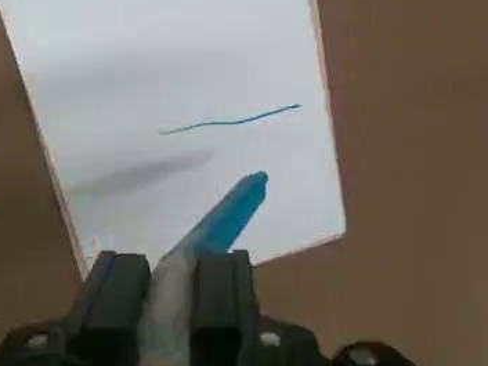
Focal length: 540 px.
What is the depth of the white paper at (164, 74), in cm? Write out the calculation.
Actual size ≈ 22.1 cm
Endpoints: (28, 94), (322, 51)
Size in the image = √((322 − 28)² + (94 − 51)²) = 297 px
Distance = focal length × actual size ÷ size in the image = 540 × 22.1 ÷ 297 = 40.2 cm
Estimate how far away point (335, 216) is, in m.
0.455
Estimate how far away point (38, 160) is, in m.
0.383
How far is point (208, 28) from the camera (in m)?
0.388
